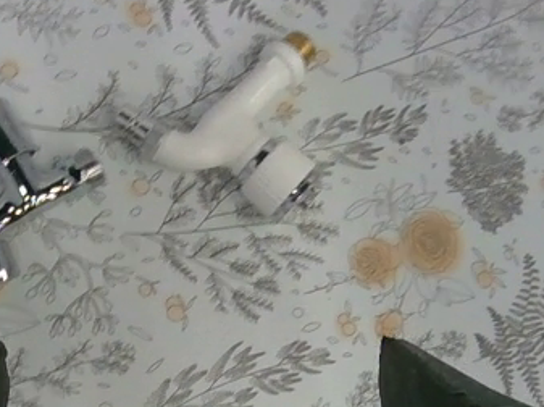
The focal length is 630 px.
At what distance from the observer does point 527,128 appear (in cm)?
43.2

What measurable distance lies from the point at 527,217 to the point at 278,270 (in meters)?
0.173

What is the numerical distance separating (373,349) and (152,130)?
175 mm

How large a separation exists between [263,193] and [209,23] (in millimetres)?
108

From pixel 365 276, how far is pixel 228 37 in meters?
0.157

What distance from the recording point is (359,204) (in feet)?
1.242

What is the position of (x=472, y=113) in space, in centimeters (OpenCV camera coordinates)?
(12.4, -5.5, 41.9)

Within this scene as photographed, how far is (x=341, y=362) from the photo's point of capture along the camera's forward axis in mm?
356

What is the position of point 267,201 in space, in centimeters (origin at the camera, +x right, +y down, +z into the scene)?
(-0.3, -0.1, 32.8)

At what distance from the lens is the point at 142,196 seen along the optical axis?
333 mm

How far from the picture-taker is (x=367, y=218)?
1.243 ft

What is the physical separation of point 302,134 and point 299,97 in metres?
0.022

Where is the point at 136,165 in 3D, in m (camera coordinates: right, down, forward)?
(-0.072, -0.020, 0.335)

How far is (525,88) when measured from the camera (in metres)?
0.438

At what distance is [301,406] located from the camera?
34.3 cm

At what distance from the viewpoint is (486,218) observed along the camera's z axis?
0.408 metres

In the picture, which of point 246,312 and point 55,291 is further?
point 246,312

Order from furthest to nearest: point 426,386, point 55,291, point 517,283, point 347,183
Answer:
1. point 517,283
2. point 347,183
3. point 55,291
4. point 426,386

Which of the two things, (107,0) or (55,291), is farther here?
(107,0)

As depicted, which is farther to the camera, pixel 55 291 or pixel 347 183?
pixel 347 183

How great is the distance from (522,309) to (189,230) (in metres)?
0.216

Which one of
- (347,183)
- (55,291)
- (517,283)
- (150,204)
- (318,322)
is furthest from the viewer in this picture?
(517,283)

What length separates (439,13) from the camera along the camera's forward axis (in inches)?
16.71
